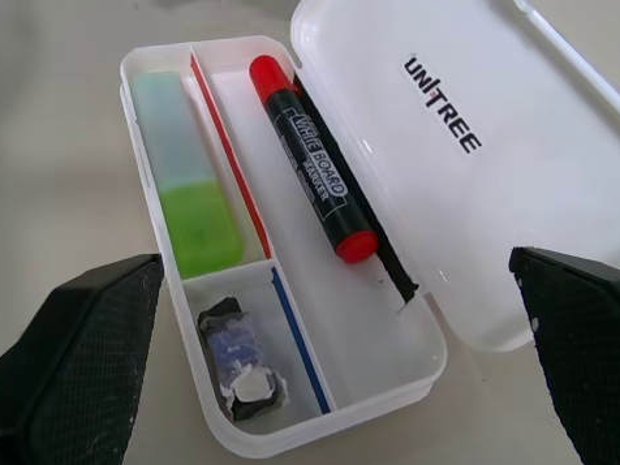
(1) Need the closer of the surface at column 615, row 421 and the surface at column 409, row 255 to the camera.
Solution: surface at column 615, row 421
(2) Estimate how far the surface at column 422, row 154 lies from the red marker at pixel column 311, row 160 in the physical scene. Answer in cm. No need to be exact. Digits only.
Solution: 5
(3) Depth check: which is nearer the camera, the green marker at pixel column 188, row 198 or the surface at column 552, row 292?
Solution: surface at column 552, row 292
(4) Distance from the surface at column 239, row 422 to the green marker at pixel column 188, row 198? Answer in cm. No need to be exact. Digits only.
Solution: 9
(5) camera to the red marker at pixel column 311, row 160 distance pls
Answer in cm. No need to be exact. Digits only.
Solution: 22
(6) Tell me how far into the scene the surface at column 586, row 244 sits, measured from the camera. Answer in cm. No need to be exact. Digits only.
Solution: 16
